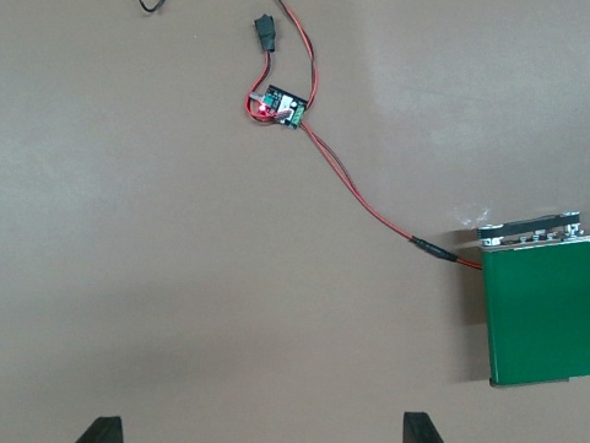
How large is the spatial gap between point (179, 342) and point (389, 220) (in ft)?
0.980

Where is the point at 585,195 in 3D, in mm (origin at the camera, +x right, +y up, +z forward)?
(343, 30, 559)

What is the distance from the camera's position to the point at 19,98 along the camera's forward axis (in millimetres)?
569

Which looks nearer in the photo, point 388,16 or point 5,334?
point 388,16

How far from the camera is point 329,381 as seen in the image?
1.915 ft

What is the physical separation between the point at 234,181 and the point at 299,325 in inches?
7.58

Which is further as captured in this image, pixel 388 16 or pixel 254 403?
pixel 254 403

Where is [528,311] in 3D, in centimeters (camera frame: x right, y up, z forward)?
(25.0, -9.6, 50.2)

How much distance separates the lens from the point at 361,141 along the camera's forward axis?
562 millimetres

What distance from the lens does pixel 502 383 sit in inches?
20.01

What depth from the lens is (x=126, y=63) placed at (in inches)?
22.16

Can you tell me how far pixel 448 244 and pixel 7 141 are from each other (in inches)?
21.37

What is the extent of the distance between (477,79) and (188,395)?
51.8cm

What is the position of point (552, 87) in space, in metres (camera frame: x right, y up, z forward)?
(0.297, 0.154, 0.551)

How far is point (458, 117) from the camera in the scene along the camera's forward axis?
557mm

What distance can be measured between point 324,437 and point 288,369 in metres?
0.100

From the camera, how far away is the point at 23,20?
1.843 ft

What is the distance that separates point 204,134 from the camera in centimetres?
56.6

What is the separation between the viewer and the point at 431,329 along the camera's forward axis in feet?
1.889

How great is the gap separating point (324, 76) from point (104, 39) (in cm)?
25.9
